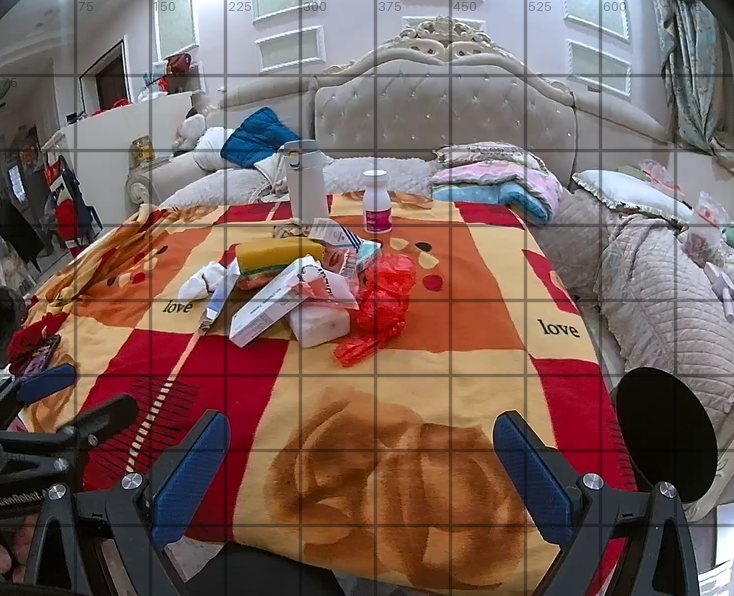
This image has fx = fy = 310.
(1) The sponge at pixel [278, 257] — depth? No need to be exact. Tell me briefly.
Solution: 34 cm or so.
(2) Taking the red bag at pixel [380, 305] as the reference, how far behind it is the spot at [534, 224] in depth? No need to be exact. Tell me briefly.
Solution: 70 cm behind.
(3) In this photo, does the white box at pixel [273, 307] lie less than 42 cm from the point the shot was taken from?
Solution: Yep.
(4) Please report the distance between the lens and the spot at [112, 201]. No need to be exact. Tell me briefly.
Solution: Approximately 129 cm.
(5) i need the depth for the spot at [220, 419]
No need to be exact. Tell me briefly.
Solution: Close to 10 cm.
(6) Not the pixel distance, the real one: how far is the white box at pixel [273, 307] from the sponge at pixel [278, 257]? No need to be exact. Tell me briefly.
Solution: Around 6 cm, point to point.
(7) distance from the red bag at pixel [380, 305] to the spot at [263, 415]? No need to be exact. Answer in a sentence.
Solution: The distance is about 15 cm.
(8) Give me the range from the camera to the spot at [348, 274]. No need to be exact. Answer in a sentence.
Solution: It's roughly 34 cm from the lens.
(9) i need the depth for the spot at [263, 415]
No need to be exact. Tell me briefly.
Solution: Roughly 25 cm.
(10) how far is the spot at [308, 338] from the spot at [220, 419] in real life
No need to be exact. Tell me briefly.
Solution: Straight line: 21 cm.
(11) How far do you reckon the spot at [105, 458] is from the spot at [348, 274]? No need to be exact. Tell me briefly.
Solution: Roughly 33 cm in a straight line.
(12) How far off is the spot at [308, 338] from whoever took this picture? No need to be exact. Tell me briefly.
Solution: 32 cm, roughly.
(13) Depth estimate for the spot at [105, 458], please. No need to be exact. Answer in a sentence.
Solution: That's 20 cm.
